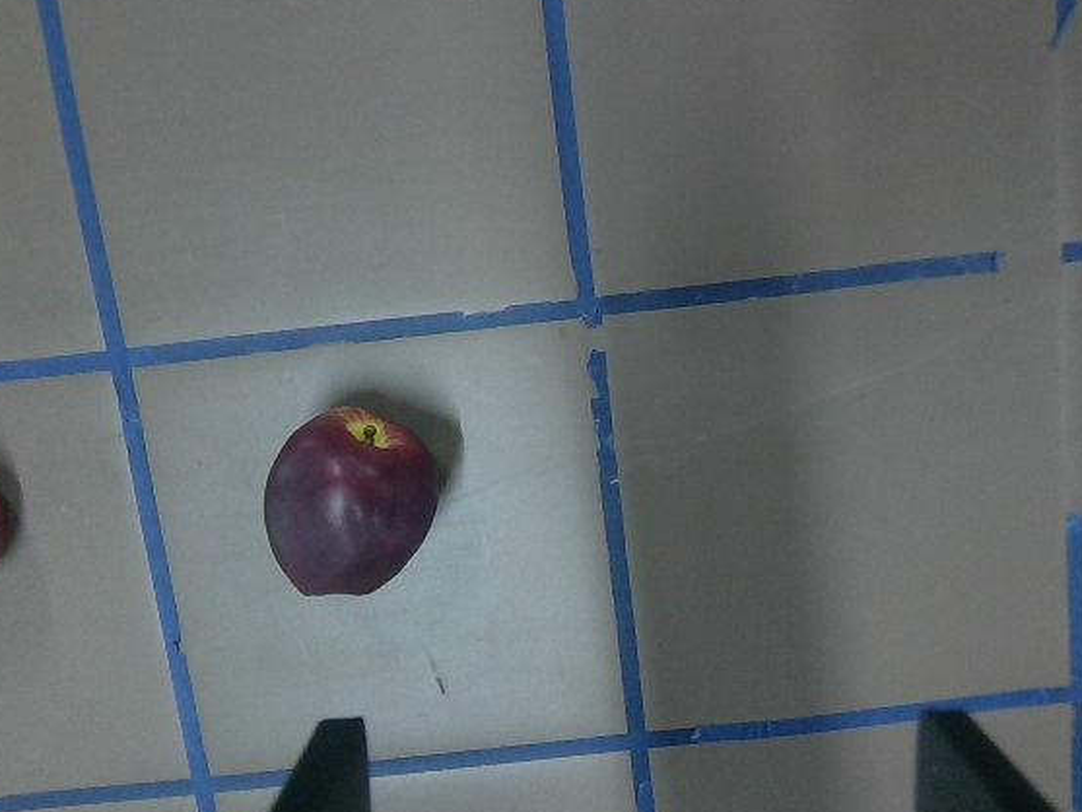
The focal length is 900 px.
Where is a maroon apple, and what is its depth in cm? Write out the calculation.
Location: (352, 492)
Edge pixels: (303, 591), (387, 422)
Size in pixels = √((387 − 303)² + (591 − 422)²) = 189 px
Real size ≈ 8.6 cm
Depth = focal length × real size / size in pixels = 900 × 8.6 / 189 = 41.0 cm
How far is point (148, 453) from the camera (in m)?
0.46
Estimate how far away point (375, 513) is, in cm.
40.0
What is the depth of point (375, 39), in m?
0.43
